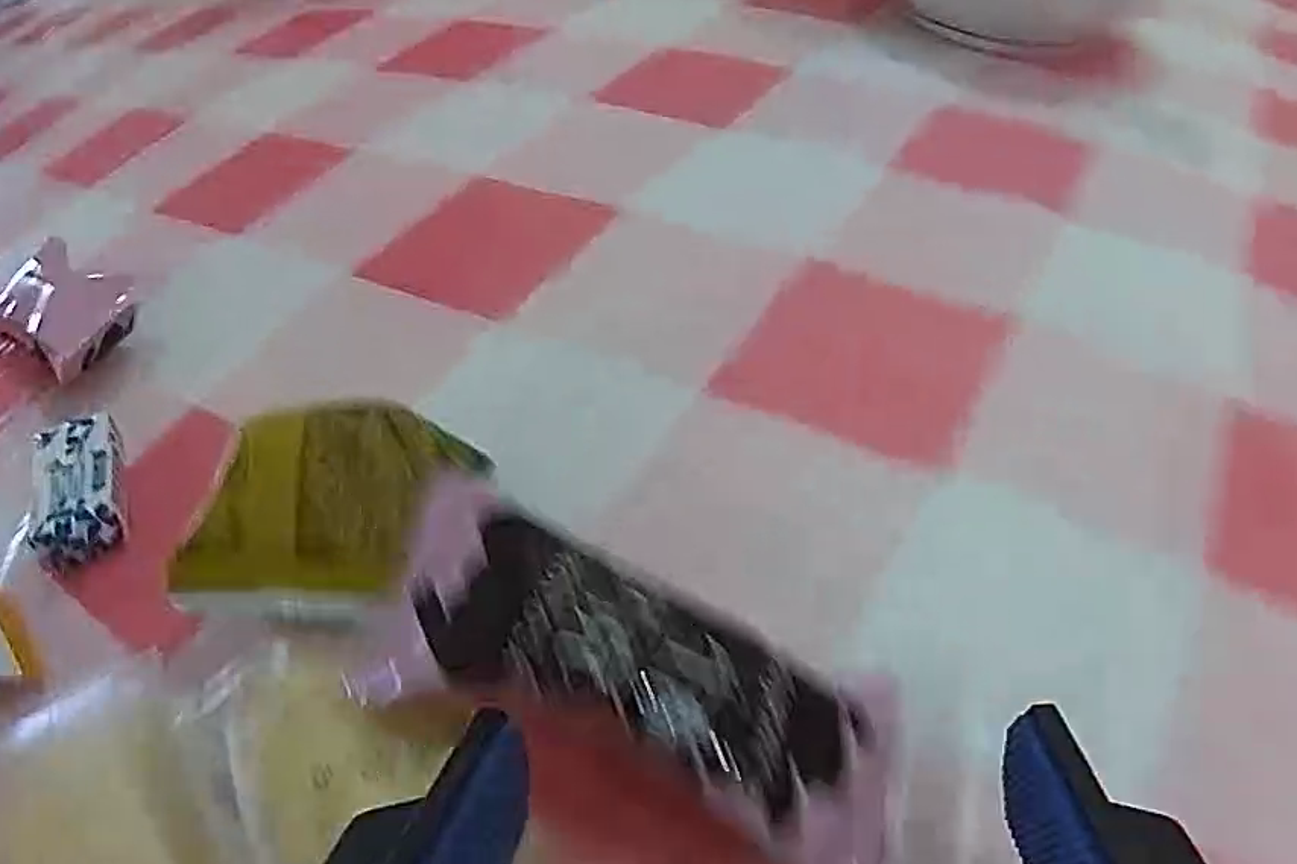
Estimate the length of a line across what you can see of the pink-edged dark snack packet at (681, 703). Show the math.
Real size ≈ 7.7 cm
Edges: (401, 576), (892, 800)
Size in the image = √((892 − 401)² + (800 − 576)²) = 540 px
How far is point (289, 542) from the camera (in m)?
0.131
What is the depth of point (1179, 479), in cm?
18.3
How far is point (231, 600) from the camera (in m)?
0.131
